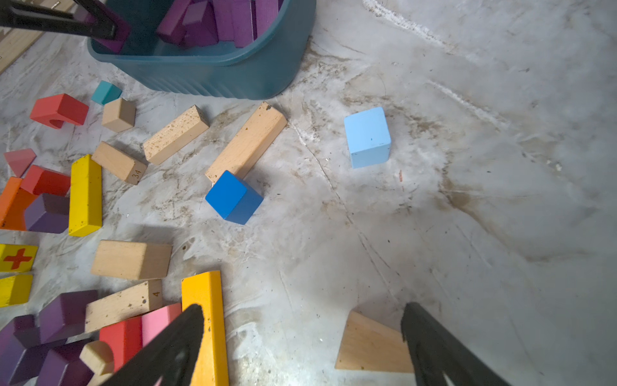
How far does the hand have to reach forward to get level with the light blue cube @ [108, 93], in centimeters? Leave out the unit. 25.2
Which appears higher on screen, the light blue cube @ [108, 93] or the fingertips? the light blue cube @ [108, 93]
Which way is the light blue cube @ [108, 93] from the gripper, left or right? left
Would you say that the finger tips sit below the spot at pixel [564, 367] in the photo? no
